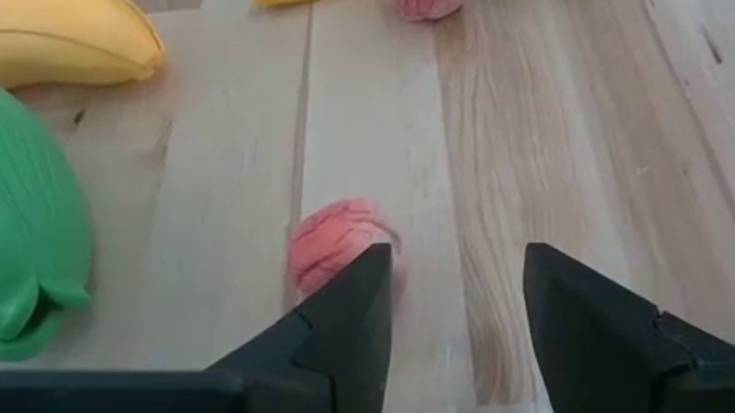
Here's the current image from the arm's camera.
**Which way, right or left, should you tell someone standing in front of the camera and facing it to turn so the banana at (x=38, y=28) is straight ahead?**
right

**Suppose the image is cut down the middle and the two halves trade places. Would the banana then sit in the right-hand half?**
yes

